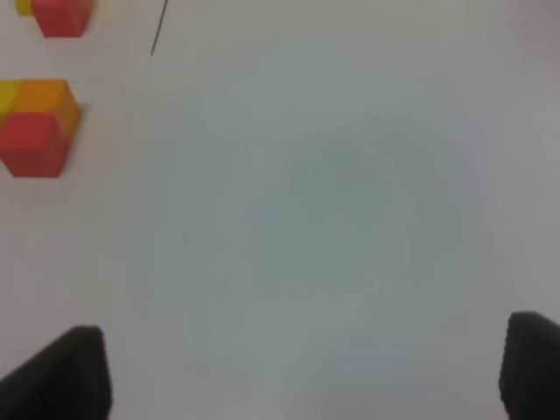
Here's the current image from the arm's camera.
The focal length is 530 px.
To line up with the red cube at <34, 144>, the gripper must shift left.
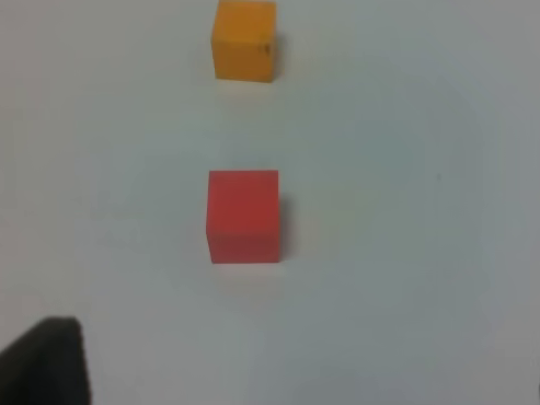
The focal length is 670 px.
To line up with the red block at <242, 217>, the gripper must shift left.
